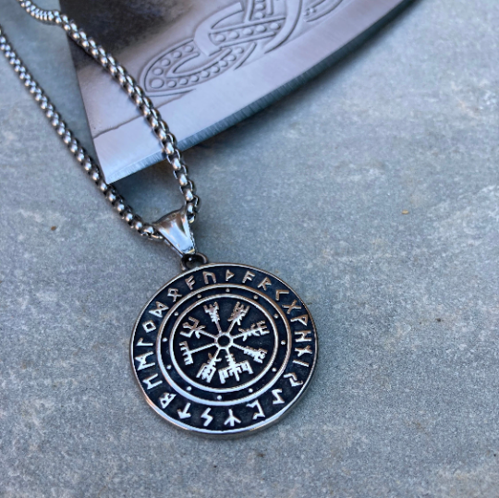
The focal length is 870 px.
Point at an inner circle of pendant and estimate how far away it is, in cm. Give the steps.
Location: (224, 343)
Edges: (170, 354), (277, 332)
Apparent size = √((277 − 170)² + (354 − 332)²) = 109 px
True size ≈ 2.2 cm
Depth = focal length × true size ÷ apparent size = 870 × 2.2 ÷ 109 = 17.6 cm
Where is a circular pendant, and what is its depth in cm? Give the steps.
Location: (225, 349)
Edges: (132, 364), (315, 334)
Apparent size = √((315 − 132)² + (364 − 334)²) = 185 px
True size ≈ 3.6 cm
Depth = focal length × true size ÷ apparent size = 870 × 3.6 ÷ 185 = 16.9 cm
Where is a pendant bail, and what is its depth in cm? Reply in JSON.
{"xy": [176, 232], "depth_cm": 18.8}
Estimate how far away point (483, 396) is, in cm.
16.5
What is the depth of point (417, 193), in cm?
19.6
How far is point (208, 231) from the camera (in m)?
0.194
